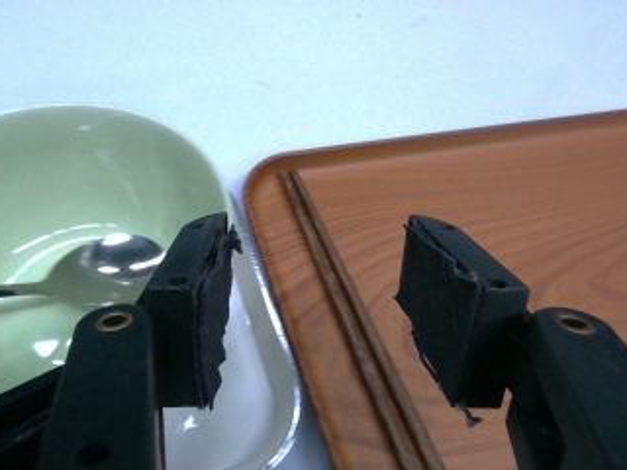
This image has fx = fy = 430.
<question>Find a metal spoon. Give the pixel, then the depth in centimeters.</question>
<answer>(108,257), 17 cm</answer>
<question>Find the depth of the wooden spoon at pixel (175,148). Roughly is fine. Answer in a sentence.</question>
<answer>The camera can't see the wooden spoon from here.</answer>
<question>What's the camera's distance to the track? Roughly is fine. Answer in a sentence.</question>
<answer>I can't find the track in this picture.</answer>
